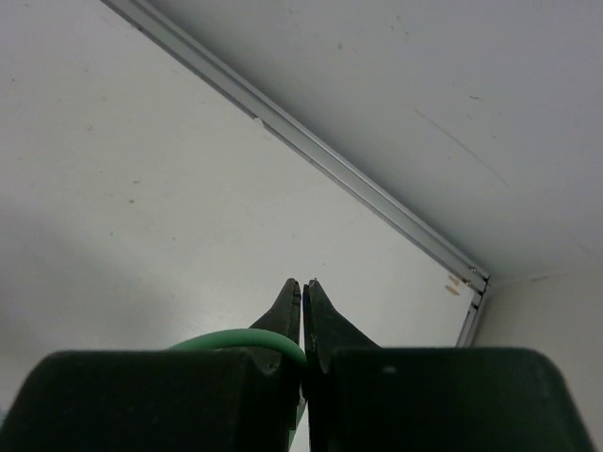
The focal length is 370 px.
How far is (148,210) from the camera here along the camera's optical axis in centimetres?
47.1

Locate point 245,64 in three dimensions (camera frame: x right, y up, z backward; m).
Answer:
(-0.095, 0.257, -0.578)

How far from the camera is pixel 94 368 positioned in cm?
3.3

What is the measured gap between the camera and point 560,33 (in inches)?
13.67

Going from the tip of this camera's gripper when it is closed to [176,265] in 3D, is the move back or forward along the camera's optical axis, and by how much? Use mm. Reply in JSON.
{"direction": "forward", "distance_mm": 321}

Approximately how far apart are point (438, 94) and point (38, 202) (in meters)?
0.497

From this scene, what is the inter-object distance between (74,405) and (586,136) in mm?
519

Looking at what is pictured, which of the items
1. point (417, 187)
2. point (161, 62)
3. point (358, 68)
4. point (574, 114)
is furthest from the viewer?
point (417, 187)

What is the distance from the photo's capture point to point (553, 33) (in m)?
0.350

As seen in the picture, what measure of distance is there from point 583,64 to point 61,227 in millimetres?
584

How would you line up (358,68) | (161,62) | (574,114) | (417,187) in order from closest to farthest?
(574,114) → (358,68) → (161,62) → (417,187)

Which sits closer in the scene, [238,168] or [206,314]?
[206,314]

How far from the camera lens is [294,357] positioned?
74 millimetres

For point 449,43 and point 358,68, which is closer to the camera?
point 449,43

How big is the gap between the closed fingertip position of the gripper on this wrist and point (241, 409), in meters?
0.115

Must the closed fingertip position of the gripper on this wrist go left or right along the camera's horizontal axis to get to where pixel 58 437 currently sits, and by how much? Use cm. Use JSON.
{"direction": "left", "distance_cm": 1.8}

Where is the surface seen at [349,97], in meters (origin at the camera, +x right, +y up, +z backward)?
(0.062, 0.189, -0.533)

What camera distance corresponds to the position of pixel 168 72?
521mm

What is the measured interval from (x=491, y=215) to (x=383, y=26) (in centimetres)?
33.1

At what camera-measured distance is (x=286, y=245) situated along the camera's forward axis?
533 millimetres

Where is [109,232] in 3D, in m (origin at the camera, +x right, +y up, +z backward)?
(-0.239, -0.004, -0.449)

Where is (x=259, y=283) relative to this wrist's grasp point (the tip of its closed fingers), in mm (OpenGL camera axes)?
(-61, -52, -357)

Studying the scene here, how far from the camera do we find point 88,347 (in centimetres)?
41.5

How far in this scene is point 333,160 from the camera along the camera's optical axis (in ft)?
2.009

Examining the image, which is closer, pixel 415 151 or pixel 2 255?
pixel 2 255

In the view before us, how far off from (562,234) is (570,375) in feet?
0.640

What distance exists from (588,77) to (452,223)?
0.311 meters
